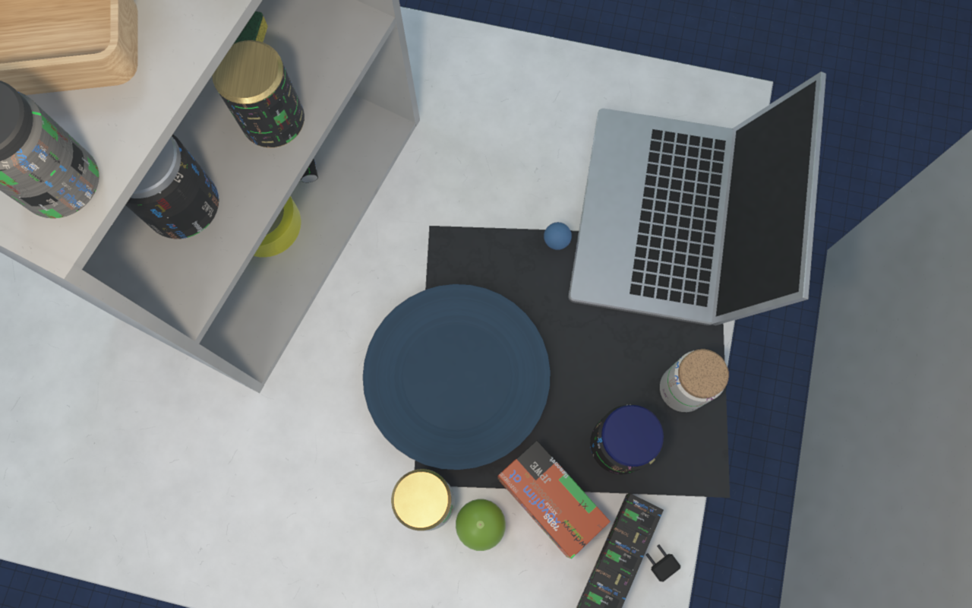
Question: Looking at this photo, what's the depth of the plate at (456, 376)? In inches, please. Number only.
Answer: 45.5

Question: Looking at this photo, what's the depth of the laptop at (701, 212)? In inches, please. Number only.
Answer: 47.5

Question: Looking at this photo, what's the depth of the plug at (664, 565)? In inches, please. Number only.
Answer: 42.4

Question: Looking at this photo, what's the depth of the jar at (626, 439)? In inches, please. Number only.
Answer: 40.2

Question: Looking at this photo, what's the depth of the spot at (789, 11)? In inches, please. Number only.
Answer: 79.5

Question: Looking at this photo, what's the depth of the spot at (667, 130)? In inches, please. Number only.
Answer: 49.0

